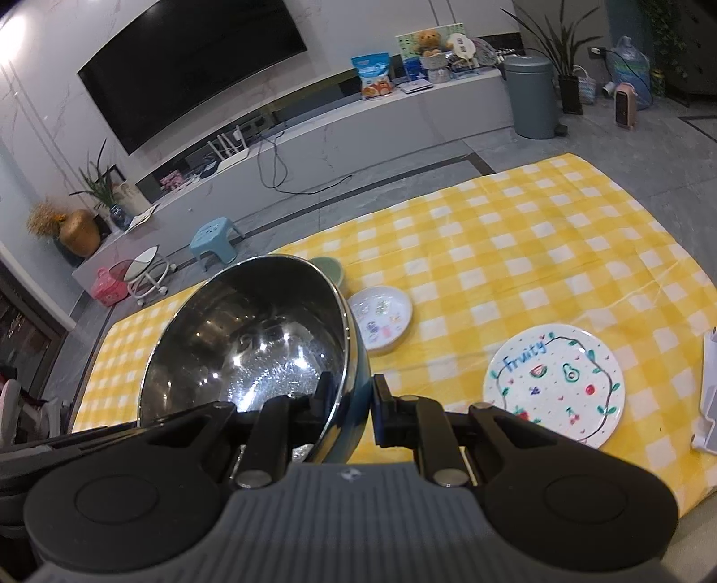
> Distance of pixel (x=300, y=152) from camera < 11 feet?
yes
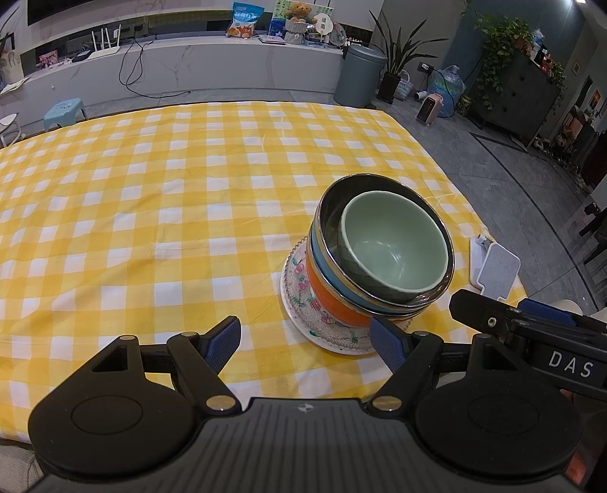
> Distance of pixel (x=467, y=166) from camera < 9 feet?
yes
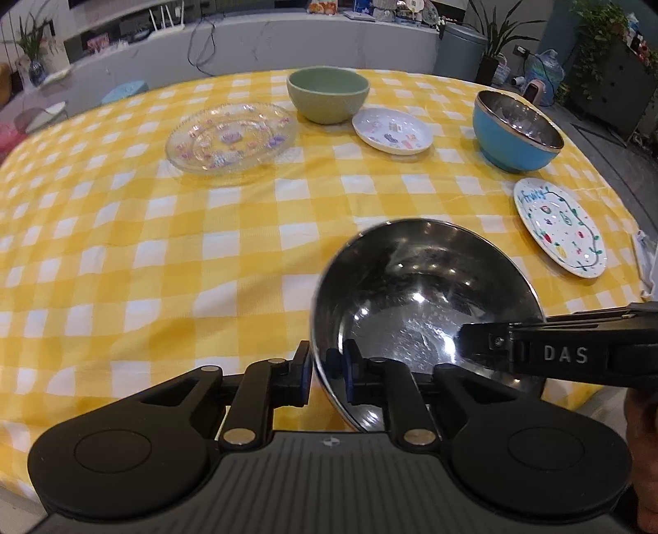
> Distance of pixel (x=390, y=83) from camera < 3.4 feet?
yes
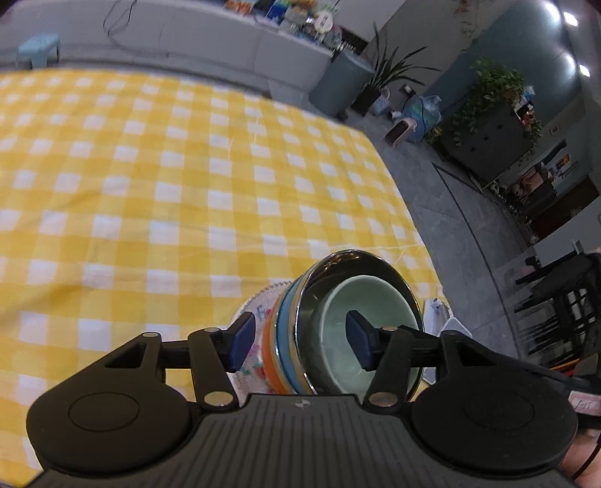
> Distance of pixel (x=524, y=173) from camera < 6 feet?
no
